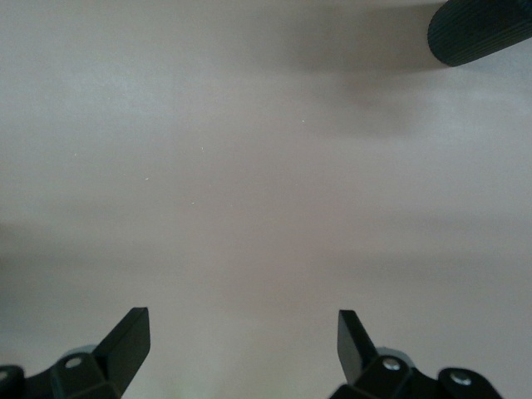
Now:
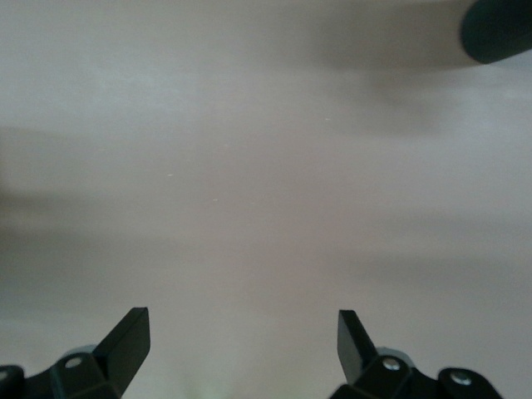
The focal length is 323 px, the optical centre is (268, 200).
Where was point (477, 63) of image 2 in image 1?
[445, 66]
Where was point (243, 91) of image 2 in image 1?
[219, 94]
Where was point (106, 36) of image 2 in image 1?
[79, 39]
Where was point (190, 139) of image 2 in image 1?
[167, 142]
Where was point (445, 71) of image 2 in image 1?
[415, 74]
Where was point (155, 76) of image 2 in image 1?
[130, 80]
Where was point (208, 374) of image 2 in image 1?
[190, 379]
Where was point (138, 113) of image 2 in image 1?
[113, 117]
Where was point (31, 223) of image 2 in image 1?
[2, 230]
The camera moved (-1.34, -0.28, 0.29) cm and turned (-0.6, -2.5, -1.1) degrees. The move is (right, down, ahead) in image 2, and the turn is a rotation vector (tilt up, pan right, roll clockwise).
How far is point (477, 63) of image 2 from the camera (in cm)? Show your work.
Match in image 1: (445, 66)
Lens distortion: small
Without the rotation = (445, 66) rotated by (0.6, 2.5, 1.1) degrees = (467, 62)
Shift in x = 467 − 477 = -10 px
Pixels from centre = 467 − 268 = 199 px
Depth = (focal length × move right − pixels from centre × move ahead) / shift = (323 × (-1.34) − 199 × 0.29) / (-10) = (-432.82 − 57.71) / (-10) = -490.53 / (-10) = 49.1 cm
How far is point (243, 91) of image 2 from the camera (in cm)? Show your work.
Match in image 1: (219, 94)
Lens distortion: small
Without the rotation = (219, 94) rotated by (0.6, 2.5, 1.1) degrees = (235, 90)
Shift in x = 235 − 243 = -8 px, too small to triangulate
Depth by eye ≈ 52.1 cm
